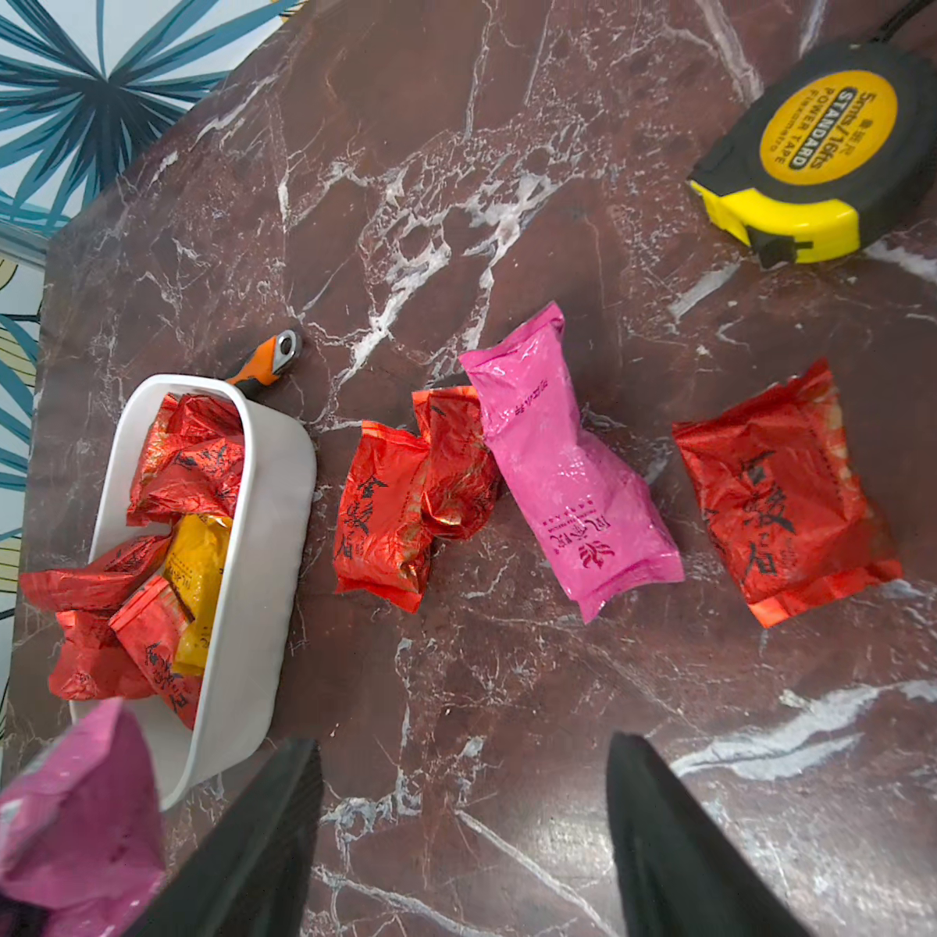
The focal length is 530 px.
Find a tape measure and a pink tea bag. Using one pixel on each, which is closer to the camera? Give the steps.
Tape measure: at (824, 167), depth ≈ 19.0 cm
Pink tea bag: at (584, 499), depth ≈ 21.8 cm
Compare the depths: 19.0 < 21.8
Closer: tape measure
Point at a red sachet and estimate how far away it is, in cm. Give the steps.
Pixel: (797, 529)
Edge pixels: (751, 400), (825, 602)
Size in the image = sqrt((825 - 751)^2 + (602 - 400)^2) = 215 px
Real size ≈ 7.8 cm
Distance = focal length * real size / size in the image = 530 * 7.8 / 215 = 19.2 cm
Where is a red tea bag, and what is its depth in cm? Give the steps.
Pixel: (464, 476)
Edge pixels: (452, 388), (466, 538)
Size in the image = sqrt((466 - 452)^2 + (538 - 388)^2) = 151 px
Real size ≈ 8.0 cm
Distance = focal length * real size / size in the image = 530 * 8.0 / 151 = 28.1 cm
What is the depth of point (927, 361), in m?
0.196
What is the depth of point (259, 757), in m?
0.357
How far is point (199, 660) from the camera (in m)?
0.333
